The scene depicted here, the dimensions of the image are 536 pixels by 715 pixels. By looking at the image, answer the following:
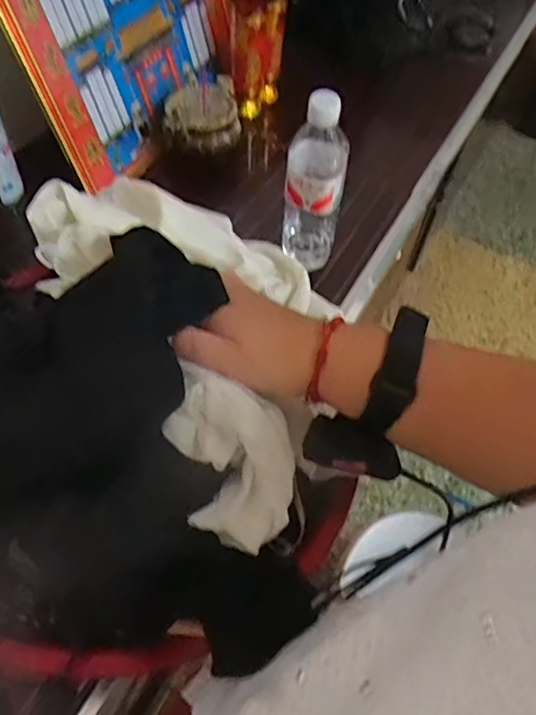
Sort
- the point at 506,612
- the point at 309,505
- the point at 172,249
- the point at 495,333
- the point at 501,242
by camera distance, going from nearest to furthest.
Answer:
the point at 506,612 → the point at 172,249 → the point at 309,505 → the point at 495,333 → the point at 501,242

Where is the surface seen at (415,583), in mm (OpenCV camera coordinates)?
(71, 108, 274)

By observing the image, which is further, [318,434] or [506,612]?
[318,434]

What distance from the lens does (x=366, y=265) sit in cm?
137.8

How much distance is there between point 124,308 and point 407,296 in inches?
65.42

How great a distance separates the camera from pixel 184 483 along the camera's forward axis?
1.353 ft

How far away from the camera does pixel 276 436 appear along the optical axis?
0.383m

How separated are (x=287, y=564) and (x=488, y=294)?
177.9cm

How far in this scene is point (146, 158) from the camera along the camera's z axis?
0.843 m

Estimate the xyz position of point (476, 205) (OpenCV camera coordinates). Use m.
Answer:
(0.947, -0.693, 2.613)

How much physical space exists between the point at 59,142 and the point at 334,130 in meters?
0.363

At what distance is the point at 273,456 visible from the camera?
1.227ft

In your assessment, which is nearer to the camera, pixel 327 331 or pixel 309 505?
pixel 327 331

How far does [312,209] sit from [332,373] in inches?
13.07

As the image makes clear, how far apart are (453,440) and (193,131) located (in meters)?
0.631

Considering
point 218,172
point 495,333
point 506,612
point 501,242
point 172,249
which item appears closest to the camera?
point 506,612

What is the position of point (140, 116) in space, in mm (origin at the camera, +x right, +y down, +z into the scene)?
(-185, -351, 836)

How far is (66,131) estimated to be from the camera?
734mm

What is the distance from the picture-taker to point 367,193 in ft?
3.862

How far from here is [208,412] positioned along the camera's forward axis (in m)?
0.371

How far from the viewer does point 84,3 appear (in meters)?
0.720

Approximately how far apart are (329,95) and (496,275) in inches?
61.70
